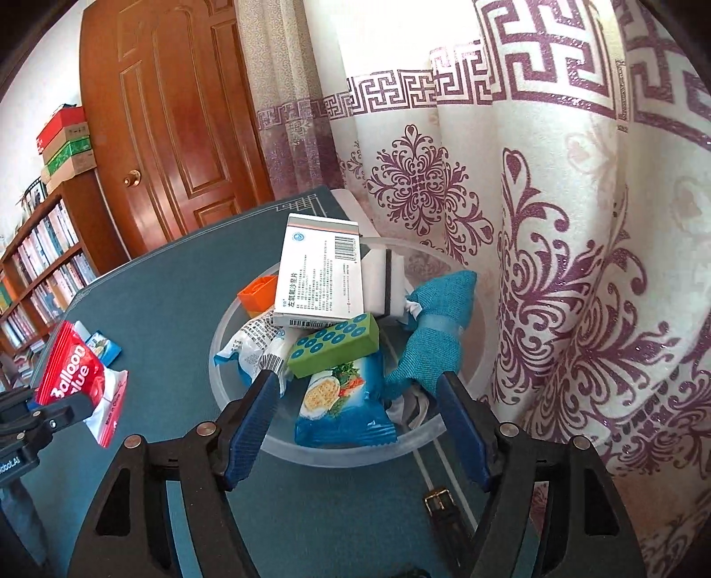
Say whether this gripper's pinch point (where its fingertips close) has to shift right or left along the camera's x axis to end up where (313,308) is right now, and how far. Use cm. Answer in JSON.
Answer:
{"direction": "left", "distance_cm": 3.1}

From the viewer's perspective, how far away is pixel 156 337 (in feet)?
0.906

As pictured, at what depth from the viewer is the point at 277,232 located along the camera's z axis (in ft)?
1.393

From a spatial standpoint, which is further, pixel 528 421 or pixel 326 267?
pixel 326 267

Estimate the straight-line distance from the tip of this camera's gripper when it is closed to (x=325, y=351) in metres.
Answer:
0.041

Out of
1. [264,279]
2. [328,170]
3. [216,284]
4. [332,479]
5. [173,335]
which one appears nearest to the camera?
[332,479]

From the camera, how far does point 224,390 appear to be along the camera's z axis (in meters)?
0.167

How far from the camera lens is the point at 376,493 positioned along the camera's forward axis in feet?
0.440

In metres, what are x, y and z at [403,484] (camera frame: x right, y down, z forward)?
(0.028, 0.110, 0.136)

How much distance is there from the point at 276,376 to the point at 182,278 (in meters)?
0.366

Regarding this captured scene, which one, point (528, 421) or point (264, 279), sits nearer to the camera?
point (528, 421)

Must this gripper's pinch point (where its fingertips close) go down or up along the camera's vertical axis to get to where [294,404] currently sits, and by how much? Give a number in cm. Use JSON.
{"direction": "down", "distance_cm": 3.8}

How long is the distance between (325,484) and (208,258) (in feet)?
1.295

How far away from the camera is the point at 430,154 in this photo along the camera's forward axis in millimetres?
288

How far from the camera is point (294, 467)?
153 millimetres

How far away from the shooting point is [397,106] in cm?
24.2

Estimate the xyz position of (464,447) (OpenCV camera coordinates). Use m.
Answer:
(0.035, 0.048, 0.076)

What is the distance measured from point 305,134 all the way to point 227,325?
0.457m

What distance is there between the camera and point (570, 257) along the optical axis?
0.256ft

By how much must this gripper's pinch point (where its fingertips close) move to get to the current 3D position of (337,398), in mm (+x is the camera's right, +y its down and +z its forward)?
(-12, 15, 10)

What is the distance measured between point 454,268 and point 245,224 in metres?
0.411

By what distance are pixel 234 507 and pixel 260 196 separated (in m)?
1.046

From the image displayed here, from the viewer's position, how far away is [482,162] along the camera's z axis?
0.155 metres

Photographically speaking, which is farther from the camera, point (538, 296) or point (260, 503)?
point (260, 503)

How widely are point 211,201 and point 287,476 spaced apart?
106.4 cm

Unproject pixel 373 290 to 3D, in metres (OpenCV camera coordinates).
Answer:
(0.012, -0.008, 0.199)

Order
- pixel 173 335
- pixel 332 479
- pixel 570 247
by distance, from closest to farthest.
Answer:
pixel 570 247, pixel 332 479, pixel 173 335
